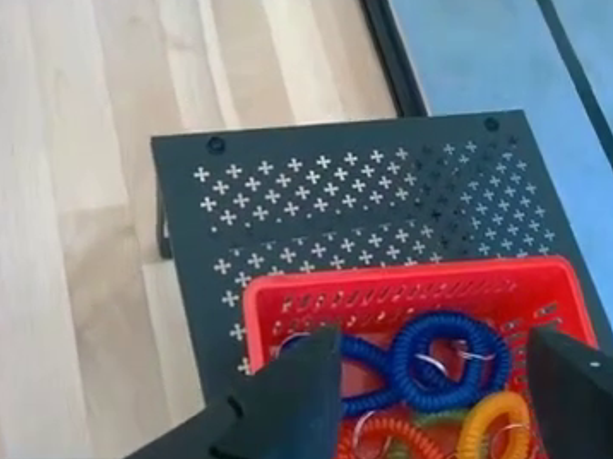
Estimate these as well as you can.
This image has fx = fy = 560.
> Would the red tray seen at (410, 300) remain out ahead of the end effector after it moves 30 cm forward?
No.
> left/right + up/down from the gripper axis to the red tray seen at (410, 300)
Left by 0.2 cm / down by 5.2 cm.
